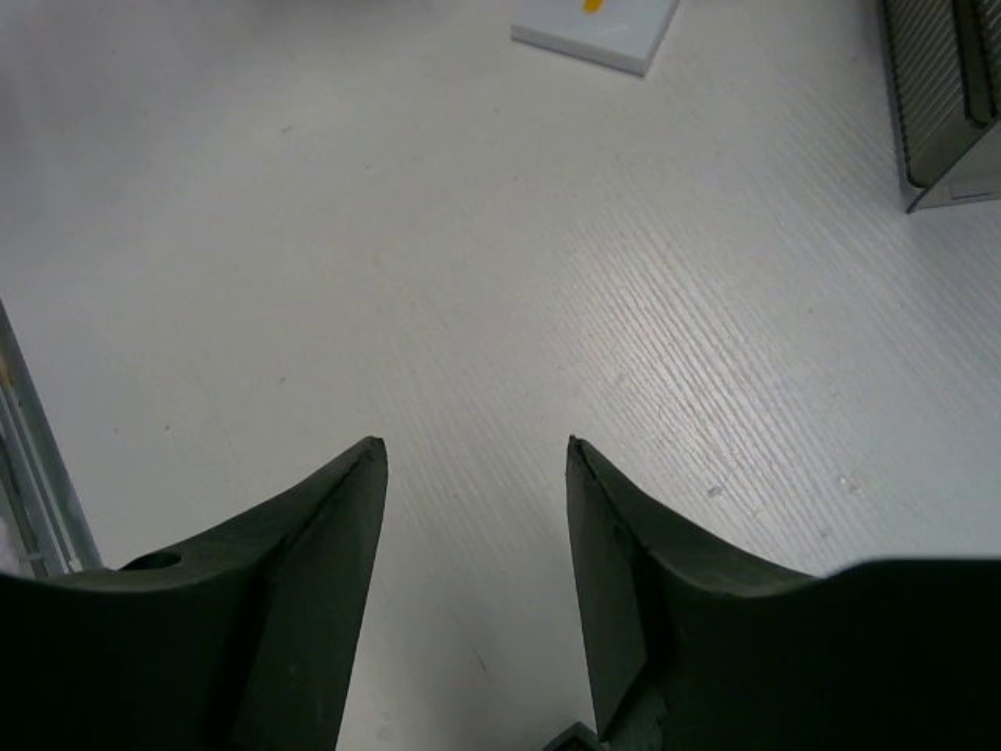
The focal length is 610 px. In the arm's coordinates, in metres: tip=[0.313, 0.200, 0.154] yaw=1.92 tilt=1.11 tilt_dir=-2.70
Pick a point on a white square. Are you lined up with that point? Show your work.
White square: pixel (601, 32)
Spot straight below the gripper: (541, 485)
Error right in the picture ≈ 0.035 m
Error up in the picture ≈ 0.225 m
Picture right, in the arm's axes = (cos(yaw), sin(yaw)) = (cos(1.92), sin(1.92)) = (-0.342, 0.940)
Picture up, in the arm's axes = (-sin(yaw), cos(yaw)) = (-0.940, -0.342)
Move = error right * picture right + error up * picture up = 0.035 * (-0.342, 0.940) + 0.225 * (-0.940, -0.342) = (-0.223, -0.044) m
Goal = tip + move = (0.313, 0.200) + (-0.223, -0.044) = (0.090, 0.156) m
Length of the move = sqrt((-0.223)^2 + (-0.044)^2) = 0.227 m
Lined up (within 0.02 m)? 0.227 >= 0.02, so no
